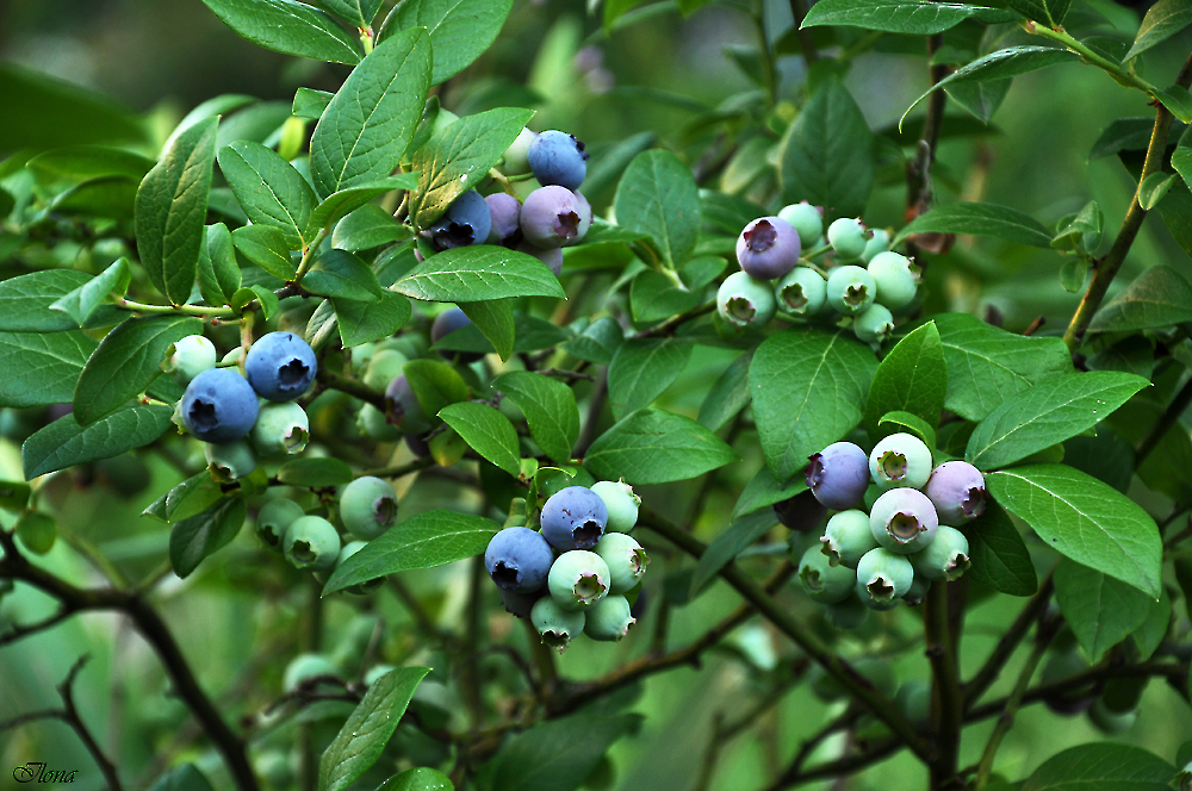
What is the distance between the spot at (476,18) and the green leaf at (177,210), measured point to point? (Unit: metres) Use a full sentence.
The segment joining the spot at (476,18) and the green leaf at (177,210) has a length of 0.082 m.
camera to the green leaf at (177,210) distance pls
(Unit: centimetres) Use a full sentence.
The camera is separated from the green leaf at (177,210) by 27.3 cm.
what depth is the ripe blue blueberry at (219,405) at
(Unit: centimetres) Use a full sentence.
The ripe blue blueberry at (219,405) is at a depth of 26.7 cm.
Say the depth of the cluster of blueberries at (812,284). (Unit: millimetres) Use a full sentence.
Looking through the camera, the cluster of blueberries at (812,284) is about 316 mm away.
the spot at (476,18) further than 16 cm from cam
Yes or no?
Yes
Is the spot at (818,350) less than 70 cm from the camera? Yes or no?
Yes
